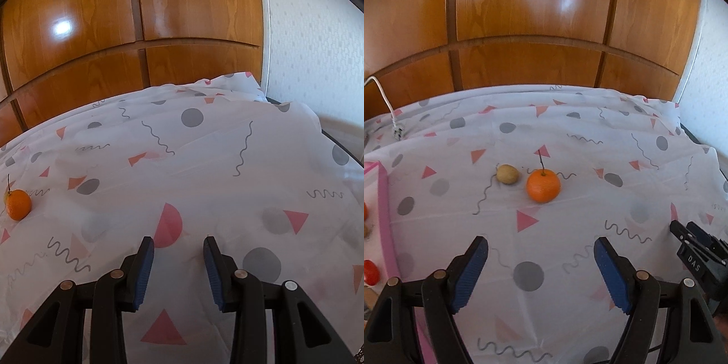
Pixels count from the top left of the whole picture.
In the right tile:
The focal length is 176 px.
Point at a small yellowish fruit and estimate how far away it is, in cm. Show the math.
Position in the image: (507, 174)
Edge pixels: (496, 171), (518, 178)
Apparent span = √((518 − 496)² + (178 − 171)²) = 23 px
Actual span ≈ 3.1 cm
Distance = focal length × actual span ÷ apparent span = 176 × 3.1 ÷ 23 = 23.7 cm
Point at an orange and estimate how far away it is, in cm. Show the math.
Position in the image: (542, 185)
Edge pixels: (527, 192), (558, 178)
Apparent span = √((558 − 527)² + (192 − 178)²) = 34 px
Actual span ≈ 4.0 cm
Distance = focal length × actual span ÷ apparent span = 176 × 4.0 ÷ 34 = 20.7 cm
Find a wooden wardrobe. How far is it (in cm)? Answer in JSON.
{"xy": [528, 44], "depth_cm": 30.6}
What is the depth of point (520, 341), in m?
0.116
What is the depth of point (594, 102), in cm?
40.2
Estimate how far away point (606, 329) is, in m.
0.124
